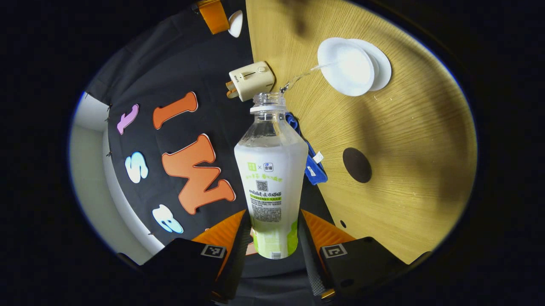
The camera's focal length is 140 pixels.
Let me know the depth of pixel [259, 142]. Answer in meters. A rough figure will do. Roughly 0.09 m.
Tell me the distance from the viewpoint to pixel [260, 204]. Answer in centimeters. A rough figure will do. Roughly 10 cm.
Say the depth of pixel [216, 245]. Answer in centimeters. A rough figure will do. Roughly 7 cm.
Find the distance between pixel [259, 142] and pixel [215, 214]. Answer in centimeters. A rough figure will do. Roughly 65 cm.
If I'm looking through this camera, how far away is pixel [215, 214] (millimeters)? Roughly 573 mm.
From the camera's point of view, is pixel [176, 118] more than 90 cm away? Nope.
